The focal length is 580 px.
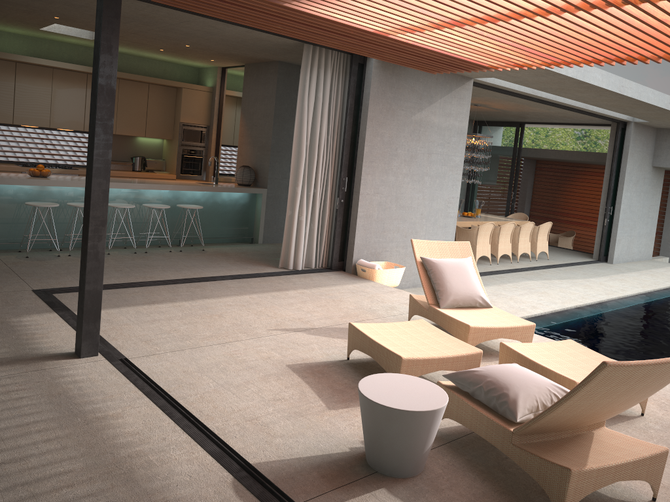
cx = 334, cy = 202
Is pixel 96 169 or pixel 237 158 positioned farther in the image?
pixel 237 158

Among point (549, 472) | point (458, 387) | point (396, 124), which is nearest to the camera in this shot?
point (549, 472)

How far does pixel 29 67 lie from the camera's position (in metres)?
8.91

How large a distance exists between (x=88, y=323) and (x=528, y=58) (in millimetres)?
4894

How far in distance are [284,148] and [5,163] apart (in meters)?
4.41

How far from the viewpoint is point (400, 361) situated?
3848 millimetres

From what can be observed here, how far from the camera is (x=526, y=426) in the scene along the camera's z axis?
284cm

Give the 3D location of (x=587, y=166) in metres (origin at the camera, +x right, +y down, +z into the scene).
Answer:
(8.01, -1.15, 18.32)

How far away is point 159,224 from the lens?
8.40 metres

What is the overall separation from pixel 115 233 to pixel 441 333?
522 cm

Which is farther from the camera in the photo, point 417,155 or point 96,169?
point 417,155

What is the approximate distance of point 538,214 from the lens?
64.2 ft

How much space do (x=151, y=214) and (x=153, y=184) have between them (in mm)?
437

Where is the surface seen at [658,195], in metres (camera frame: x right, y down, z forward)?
(8.14, -0.19, 14.55)

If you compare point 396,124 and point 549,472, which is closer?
point 549,472

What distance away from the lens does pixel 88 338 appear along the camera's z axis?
4.00m

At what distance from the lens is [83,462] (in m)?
2.75

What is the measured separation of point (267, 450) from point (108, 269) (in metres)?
4.24

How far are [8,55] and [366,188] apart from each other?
5.63 meters

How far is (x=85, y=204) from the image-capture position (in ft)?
13.0

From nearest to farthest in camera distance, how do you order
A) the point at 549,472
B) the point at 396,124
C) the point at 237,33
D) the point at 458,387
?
1. the point at 549,472
2. the point at 458,387
3. the point at 237,33
4. the point at 396,124

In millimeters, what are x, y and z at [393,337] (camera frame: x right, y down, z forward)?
(438, 1012, 4327)

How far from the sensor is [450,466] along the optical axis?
3.08 meters
